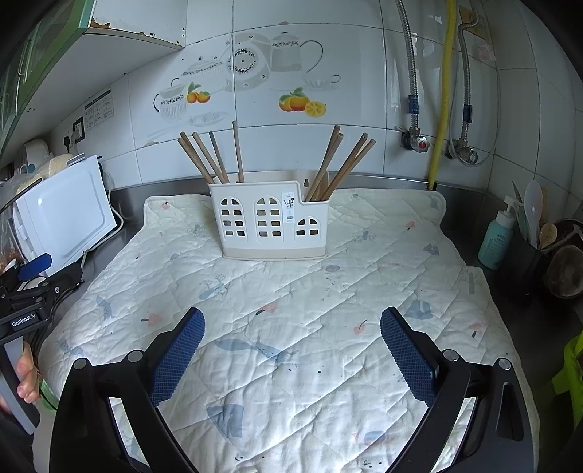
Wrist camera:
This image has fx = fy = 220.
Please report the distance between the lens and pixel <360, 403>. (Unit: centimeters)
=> Pixel <360, 403> is at a depth of 18.0 centimeters.
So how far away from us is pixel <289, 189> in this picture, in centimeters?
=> The depth of pixel <289, 189> is 32.6 centimeters.
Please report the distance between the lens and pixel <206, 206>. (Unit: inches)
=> In camera coordinates, pixel <206, 206> has a depth of 20.5 inches.
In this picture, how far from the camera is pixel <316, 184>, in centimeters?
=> The camera sees pixel <316, 184> at a depth of 32.0 centimeters.
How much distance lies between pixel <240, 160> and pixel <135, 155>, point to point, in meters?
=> The distance of pixel <240, 160> from pixel <135, 155> is about 0.344 meters.
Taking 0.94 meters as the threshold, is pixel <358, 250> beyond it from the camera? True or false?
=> False.
